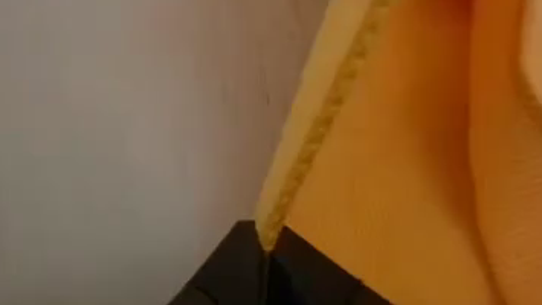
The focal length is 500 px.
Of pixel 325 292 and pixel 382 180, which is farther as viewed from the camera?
pixel 382 180

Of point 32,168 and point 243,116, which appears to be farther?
point 243,116

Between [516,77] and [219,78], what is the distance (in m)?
0.078

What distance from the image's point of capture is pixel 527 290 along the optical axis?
12.9 centimetres

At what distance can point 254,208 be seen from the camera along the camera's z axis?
125 millimetres

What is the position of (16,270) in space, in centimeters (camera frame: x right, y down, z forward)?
(-5.8, 2.7, 10.6)

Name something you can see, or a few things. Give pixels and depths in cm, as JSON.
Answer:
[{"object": "orange towel", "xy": [493, 159], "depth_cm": 13.8}]

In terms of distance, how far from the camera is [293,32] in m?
0.146

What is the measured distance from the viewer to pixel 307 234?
0.129m

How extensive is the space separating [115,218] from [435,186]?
0.289ft

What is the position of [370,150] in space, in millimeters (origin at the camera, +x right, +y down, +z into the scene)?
(27, -1, 141)

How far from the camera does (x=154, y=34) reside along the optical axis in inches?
5.25

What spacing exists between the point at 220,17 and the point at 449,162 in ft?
0.254

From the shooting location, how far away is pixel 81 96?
0.122m

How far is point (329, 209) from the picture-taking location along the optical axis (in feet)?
0.436

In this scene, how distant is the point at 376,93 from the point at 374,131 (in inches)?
0.45

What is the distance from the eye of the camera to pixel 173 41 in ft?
0.440

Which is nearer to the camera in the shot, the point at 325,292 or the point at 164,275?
the point at 325,292
